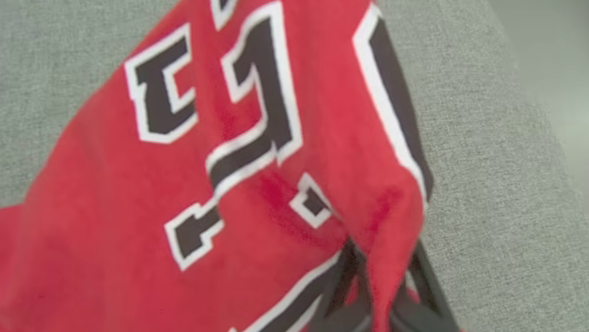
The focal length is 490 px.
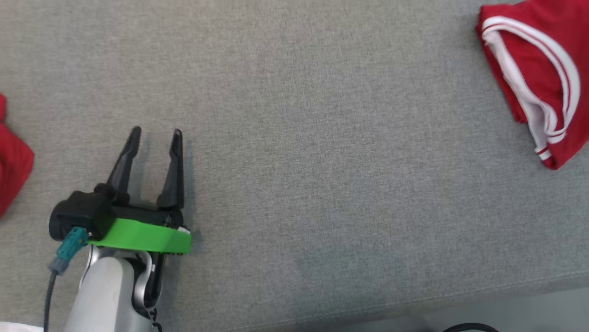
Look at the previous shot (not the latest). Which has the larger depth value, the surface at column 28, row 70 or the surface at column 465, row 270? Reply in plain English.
The surface at column 28, row 70 is deeper.

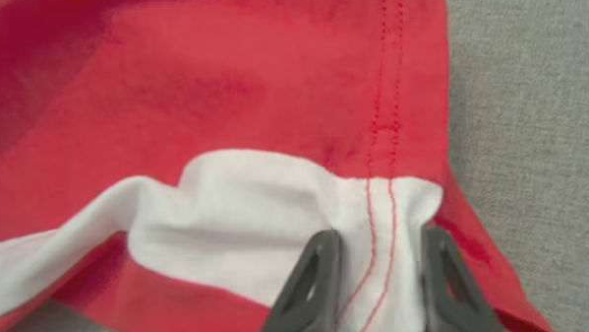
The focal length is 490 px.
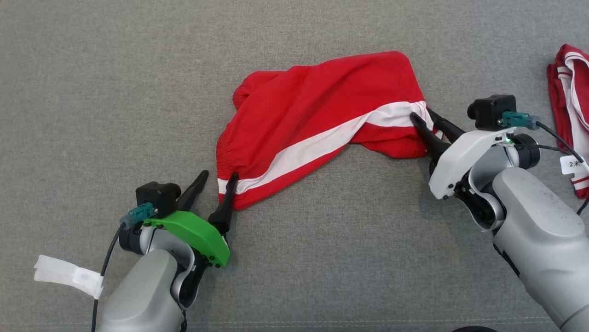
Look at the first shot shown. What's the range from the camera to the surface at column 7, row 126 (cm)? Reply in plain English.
Somewhere near 21.8 centimeters.

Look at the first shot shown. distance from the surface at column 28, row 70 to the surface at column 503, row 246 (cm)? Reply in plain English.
The distance is about 22.4 centimeters.

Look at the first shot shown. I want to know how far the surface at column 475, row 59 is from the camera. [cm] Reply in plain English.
Maybe 25.6 centimeters.

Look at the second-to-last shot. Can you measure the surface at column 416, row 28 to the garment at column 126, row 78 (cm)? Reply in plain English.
Estimated: 8.2 centimeters.

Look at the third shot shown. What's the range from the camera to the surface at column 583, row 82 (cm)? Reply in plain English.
Looks like 14.8 centimeters.

